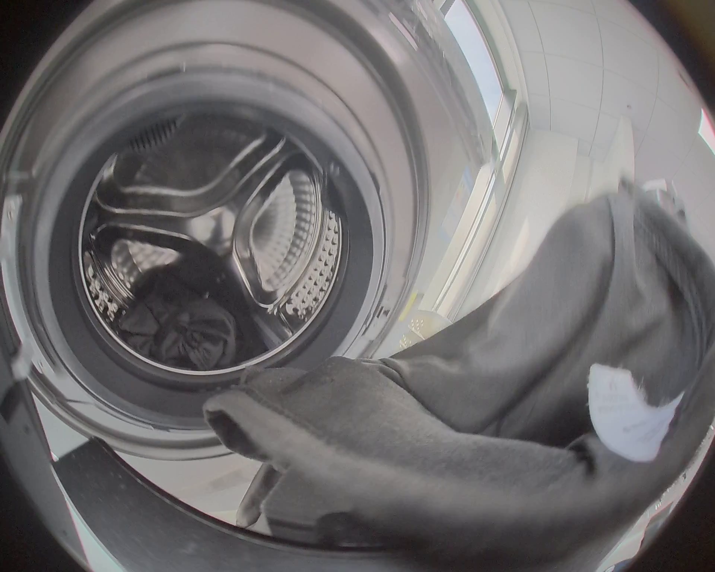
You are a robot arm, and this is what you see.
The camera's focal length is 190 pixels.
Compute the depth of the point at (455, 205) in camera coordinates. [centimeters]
Around 25.1 cm.
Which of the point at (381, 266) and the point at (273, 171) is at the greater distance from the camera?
The point at (273, 171).
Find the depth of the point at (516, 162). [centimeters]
Around 160.7 cm.
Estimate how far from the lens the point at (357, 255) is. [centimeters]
Around 21.8 cm.
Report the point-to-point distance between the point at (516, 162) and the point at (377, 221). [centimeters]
Around 270.8 cm.
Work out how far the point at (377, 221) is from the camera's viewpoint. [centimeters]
Around 17.6 cm.
